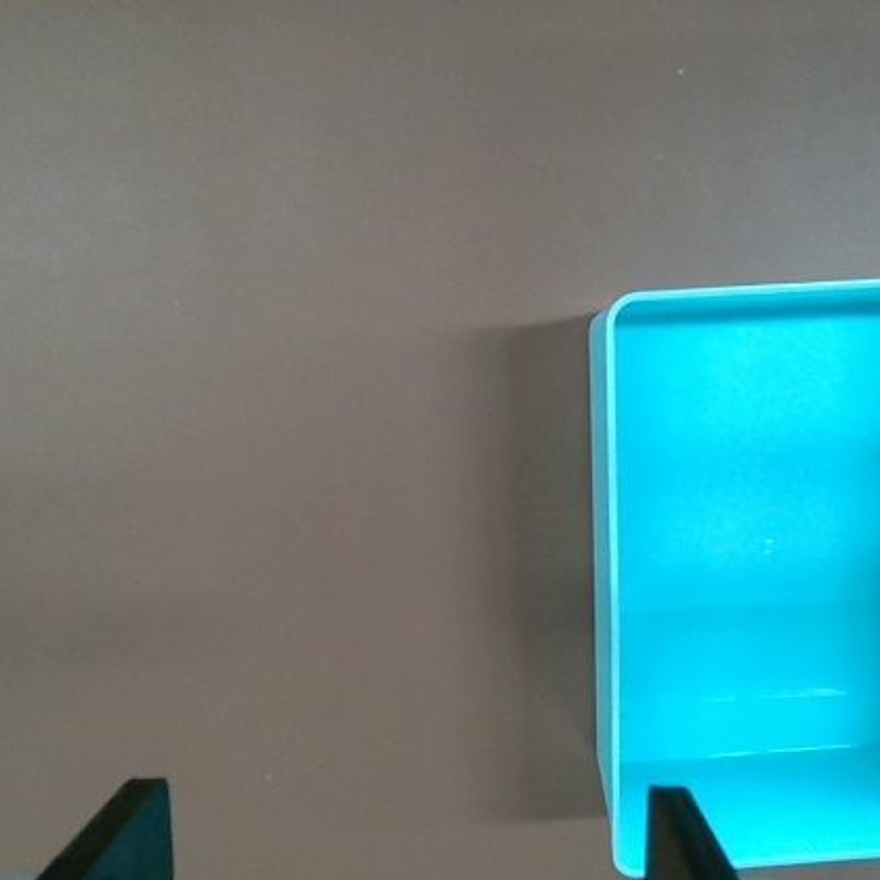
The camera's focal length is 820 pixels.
What is the separation between the fingertips and the turquoise bin seen at (839, 463)?
=> Right now, the turquoise bin seen at (839, 463) is 43 centimeters from the gripper tips.
